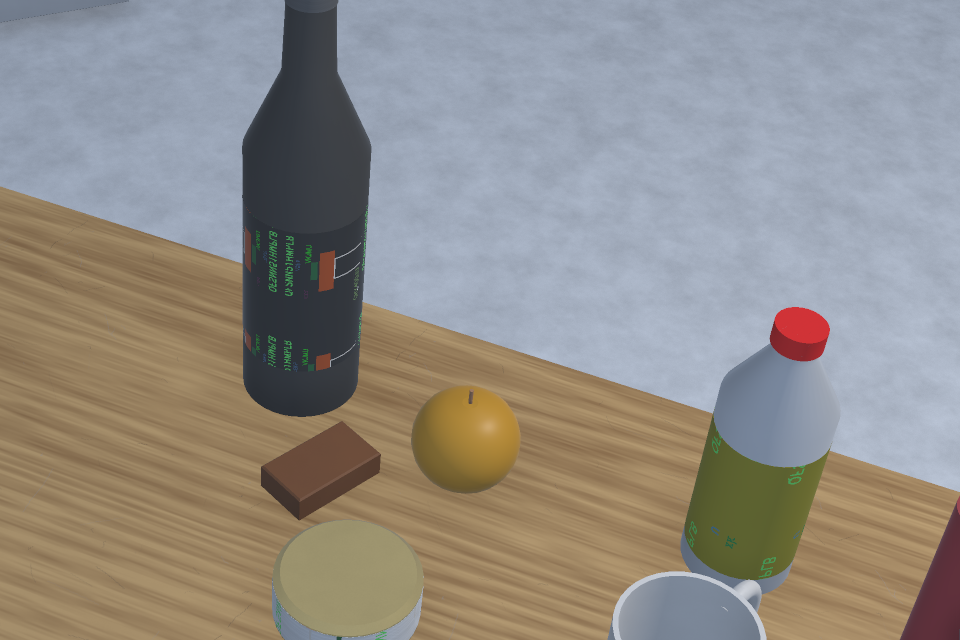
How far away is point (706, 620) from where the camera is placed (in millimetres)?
871

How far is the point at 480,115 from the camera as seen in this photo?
97.62 inches

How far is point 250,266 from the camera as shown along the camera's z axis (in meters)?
0.986

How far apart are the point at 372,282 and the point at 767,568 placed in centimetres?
125.4

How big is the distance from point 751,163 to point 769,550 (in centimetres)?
157.2

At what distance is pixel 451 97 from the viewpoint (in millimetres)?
2511

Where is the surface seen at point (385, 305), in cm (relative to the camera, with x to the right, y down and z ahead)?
(-12.4, -1.9, 211.7)

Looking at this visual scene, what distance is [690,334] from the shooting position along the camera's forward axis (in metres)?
2.129

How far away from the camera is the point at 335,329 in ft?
3.305

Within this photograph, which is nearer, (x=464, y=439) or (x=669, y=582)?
(x=669, y=582)

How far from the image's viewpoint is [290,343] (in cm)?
100.5

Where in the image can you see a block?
(320, 470)

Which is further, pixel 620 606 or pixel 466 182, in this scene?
pixel 466 182

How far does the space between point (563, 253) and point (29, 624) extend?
1.409 m

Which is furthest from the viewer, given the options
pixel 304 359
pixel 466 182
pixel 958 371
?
pixel 466 182

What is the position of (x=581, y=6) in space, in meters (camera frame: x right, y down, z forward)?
(0.174, -0.537, 2.765)

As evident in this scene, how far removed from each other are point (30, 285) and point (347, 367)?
0.246m

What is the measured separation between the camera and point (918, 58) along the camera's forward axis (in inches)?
107.72
